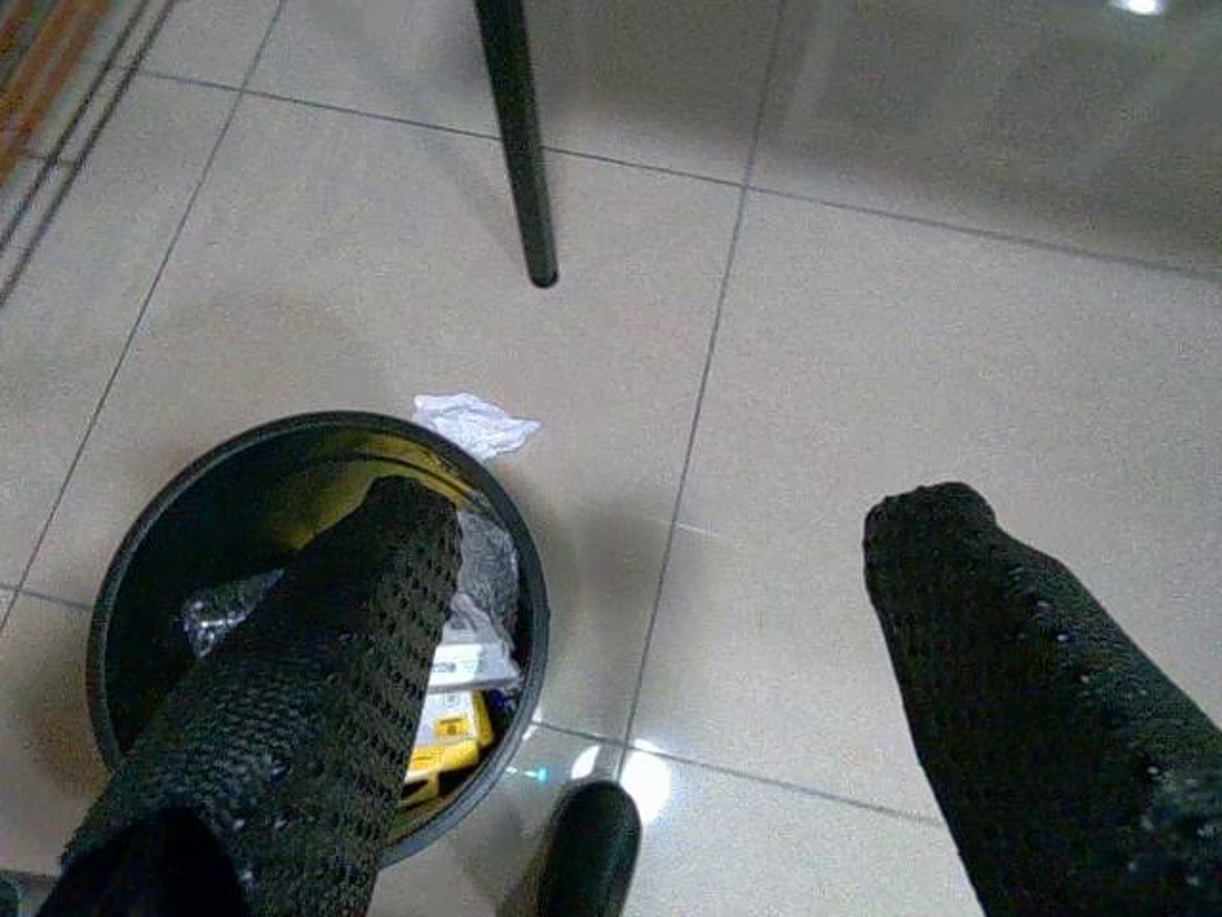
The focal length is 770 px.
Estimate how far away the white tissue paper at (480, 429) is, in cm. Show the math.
Real span ~ 10.7 cm
Edges: (415, 402), (519, 445)
Apparent span = sqrt((519 - 415)**2 + (445 - 402)**2) = 113 px
Distance from the camera = focal length * real span / apparent span = 770 * 10.7 / 113 = 72.9 cm
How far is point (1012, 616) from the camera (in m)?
0.07
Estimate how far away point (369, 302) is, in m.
0.75
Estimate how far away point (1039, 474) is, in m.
0.70
